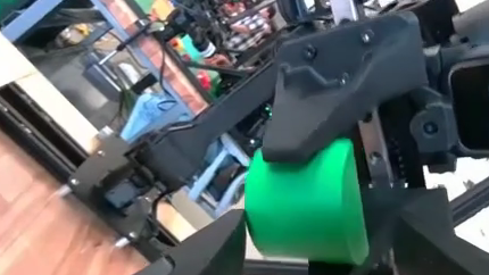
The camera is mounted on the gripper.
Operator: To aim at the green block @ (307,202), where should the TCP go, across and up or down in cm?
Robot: left: 0.6cm, up: 0.9cm
